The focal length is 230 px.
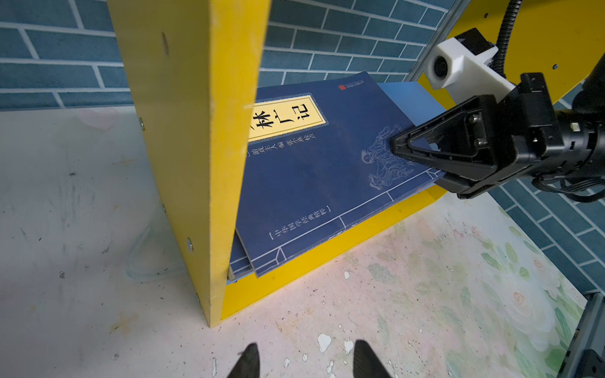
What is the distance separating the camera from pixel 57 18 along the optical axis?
0.337 meters

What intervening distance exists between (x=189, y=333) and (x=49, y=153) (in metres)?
0.304

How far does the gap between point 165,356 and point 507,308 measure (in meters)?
0.573

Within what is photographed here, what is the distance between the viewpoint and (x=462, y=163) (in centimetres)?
18.1

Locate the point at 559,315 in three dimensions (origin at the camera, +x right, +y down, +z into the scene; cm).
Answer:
(53.4, 24.3, 45.5)

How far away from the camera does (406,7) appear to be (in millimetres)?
608

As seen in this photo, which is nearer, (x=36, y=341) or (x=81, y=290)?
(x=36, y=341)

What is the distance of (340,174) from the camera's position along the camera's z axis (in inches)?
7.82

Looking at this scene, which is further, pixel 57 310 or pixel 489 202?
pixel 489 202

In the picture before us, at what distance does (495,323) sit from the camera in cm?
39.3

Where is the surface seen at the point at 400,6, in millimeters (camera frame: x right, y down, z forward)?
(231, -396, 597)

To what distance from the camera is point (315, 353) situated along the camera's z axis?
0.280m

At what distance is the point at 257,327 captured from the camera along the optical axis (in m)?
0.278

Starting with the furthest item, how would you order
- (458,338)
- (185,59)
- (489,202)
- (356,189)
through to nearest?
1. (489,202)
2. (458,338)
3. (356,189)
4. (185,59)

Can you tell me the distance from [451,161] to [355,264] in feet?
0.775

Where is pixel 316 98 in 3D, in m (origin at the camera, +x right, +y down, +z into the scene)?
(0.014, -0.084, 0.247)

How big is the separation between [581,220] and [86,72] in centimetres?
104.0

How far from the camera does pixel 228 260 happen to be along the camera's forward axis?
135 millimetres

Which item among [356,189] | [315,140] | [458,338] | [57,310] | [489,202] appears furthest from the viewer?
[489,202]

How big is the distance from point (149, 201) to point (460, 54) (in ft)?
1.285

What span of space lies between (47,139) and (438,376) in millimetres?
635

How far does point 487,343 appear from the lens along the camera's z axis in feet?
1.192

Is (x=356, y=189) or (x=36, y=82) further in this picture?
(x=36, y=82)
